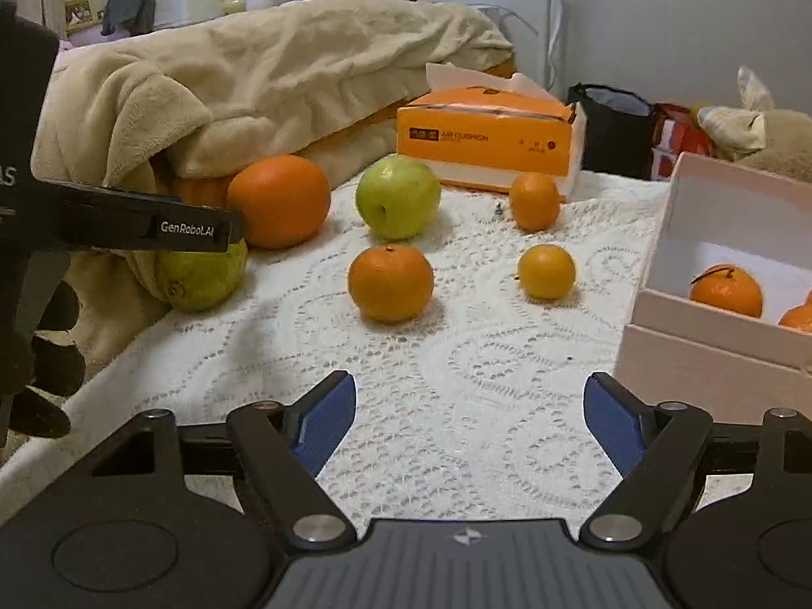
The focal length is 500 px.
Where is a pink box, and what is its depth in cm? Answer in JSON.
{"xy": [765, 387], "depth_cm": 17.5}
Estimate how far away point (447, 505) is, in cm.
17.8
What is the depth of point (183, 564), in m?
0.044
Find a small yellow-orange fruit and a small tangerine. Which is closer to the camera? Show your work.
Small yellow-orange fruit: pixel (547, 271), depth ≈ 28.6 cm
Small tangerine: pixel (535, 201), depth ≈ 35.6 cm
Depths: 28.6 < 35.6
Closer to the camera: small yellow-orange fruit
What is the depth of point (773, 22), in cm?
140.8
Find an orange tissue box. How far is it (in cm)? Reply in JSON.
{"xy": [481, 138], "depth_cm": 40.6}
